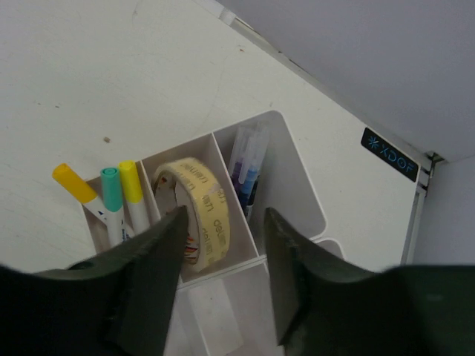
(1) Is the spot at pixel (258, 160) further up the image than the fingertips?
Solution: Yes.
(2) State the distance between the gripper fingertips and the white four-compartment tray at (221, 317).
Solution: I estimate 17.9 centimetres.
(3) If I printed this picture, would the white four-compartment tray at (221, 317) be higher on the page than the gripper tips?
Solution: No.
